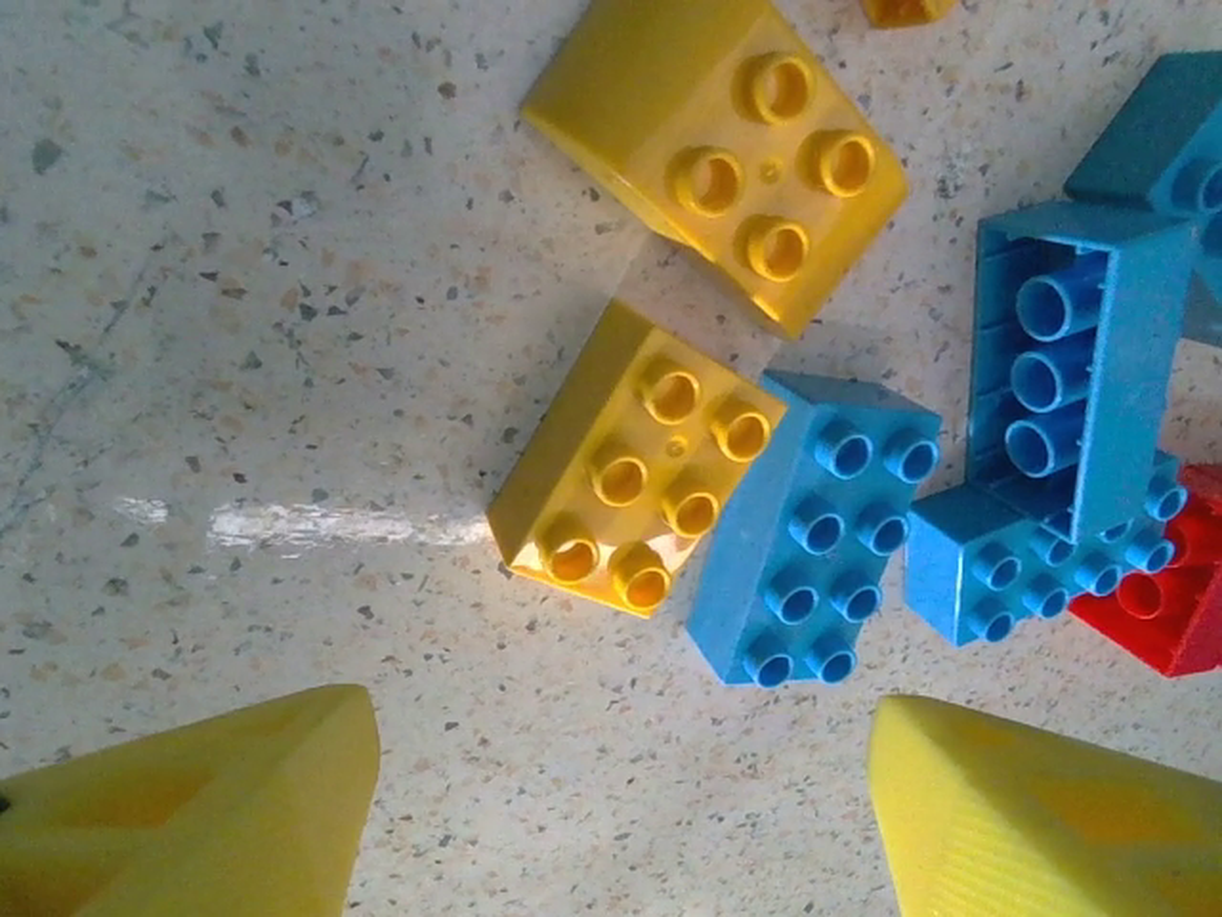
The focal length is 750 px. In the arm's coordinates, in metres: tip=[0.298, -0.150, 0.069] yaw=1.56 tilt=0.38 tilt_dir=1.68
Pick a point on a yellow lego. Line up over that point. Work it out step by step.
Yellow lego: at (640, 461)
Spot straight below the gripper: (537, 569)
Error right in the picture ≈ 0.018 m
Error up in the picture ≈ 0.019 m
Picture right, in the arm's axes = (cos(yaw), sin(yaw)) = (cos(1.56), sin(1.56)) = (0.011, 1.000)
Picture up, in the arm's axes = (-sin(yaw), cos(yaw)) = (-1.000, 0.011)
Move = error right · picture right + error up · picture up = 0.018 · (0.011, 1.000) + 0.019 · (-1.000, 0.011) = (-0.019, 0.018) m
New position = tip + move = (0.298, -0.150) + (-0.019, 0.018) = (0.279, -0.132) m
Distance to move = √((-0.019)² + 0.018²) = 0.026 m
Lined up before the move (within 0.02 m)? 0.026 ≥ 0.02, so no
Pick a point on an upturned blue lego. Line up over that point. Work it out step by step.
Upturned blue lego: at (1060, 365)
Spot straight below the gripper: (537, 569)
Error right in the picture ≈ 0.108 m
Error up in the picture ≈ 0.025 m
Picture right, in the arm's axes = (cos(yaw), sin(yaw)) = (cos(1.56), sin(1.56)) = (0.011, 1.000)
Picture up, in the arm's axes = (-sin(yaw), cos(yaw)) = (-1.000, 0.011)
Move = error right · picture right + error up · picture up = 0.108 · (0.011, 1.000) + 0.025 · (-1.000, 0.011) = (-0.024, 0.108) m
New position = tip + move = (0.298, -0.150) + (-0.024, 0.108) = (0.274, -0.042) m
Distance to move = √((-0.024)² + 0.108²) = 0.111 m
Lined up before the move (within 0.02 m)? 0.111 ≥ 0.02, so no
